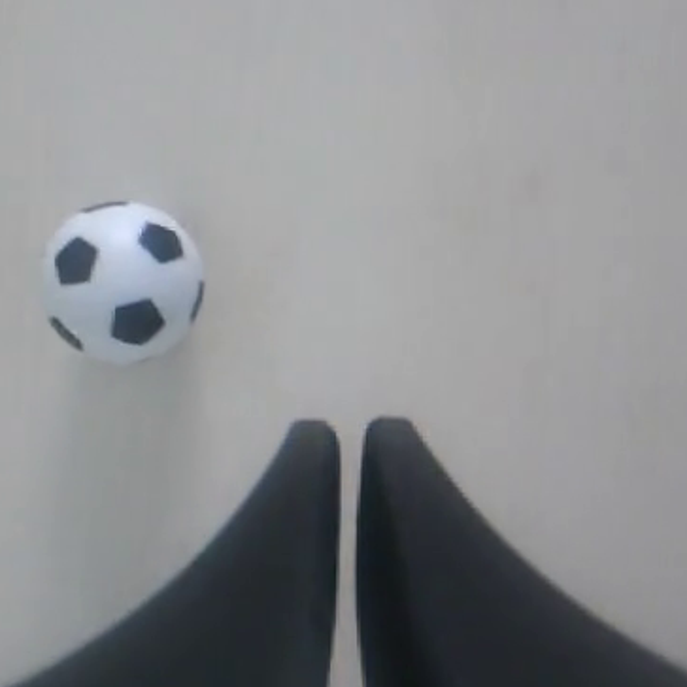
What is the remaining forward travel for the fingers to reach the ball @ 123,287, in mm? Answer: 72 mm
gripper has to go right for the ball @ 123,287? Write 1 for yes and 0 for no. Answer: 0
